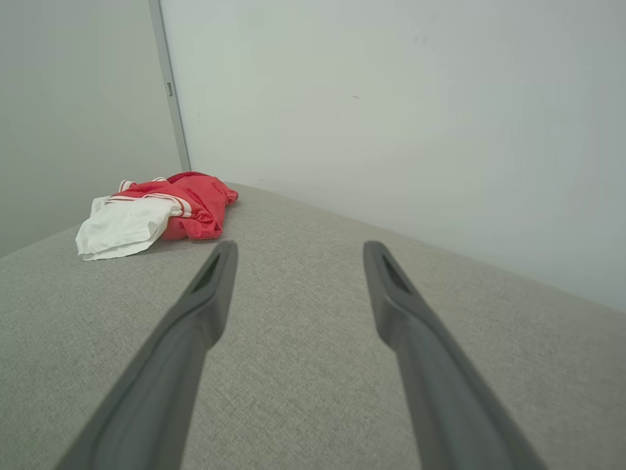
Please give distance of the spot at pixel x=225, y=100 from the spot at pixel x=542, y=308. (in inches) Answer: roughly 30.6 in
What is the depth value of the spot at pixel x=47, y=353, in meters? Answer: roughly 0.274 m
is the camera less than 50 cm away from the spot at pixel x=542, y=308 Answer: yep
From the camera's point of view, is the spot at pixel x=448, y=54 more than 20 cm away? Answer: yep
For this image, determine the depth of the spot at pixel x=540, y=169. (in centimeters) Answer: roughly 46.1 cm
